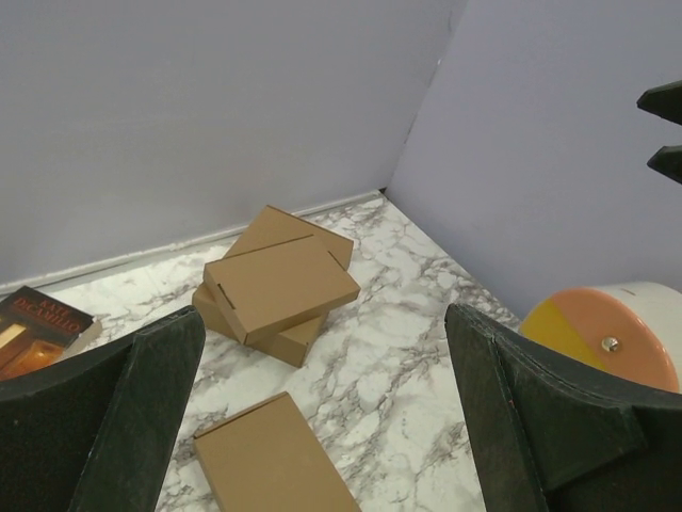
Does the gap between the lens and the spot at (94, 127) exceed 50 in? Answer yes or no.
No
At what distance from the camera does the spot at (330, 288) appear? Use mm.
Roughly 640 mm.
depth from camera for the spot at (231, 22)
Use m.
0.547 m.
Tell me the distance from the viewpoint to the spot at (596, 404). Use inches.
It's roughly 2.5 in from the lens.
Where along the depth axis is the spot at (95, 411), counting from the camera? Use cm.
Estimated at 8.3 cm.
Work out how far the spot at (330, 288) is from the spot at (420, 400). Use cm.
Roughly 22.7 cm.
